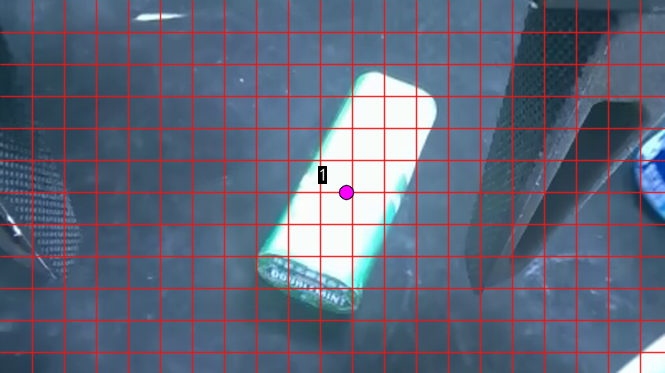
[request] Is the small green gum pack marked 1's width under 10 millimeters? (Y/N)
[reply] N
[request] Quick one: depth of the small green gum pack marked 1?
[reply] 158 millimeters
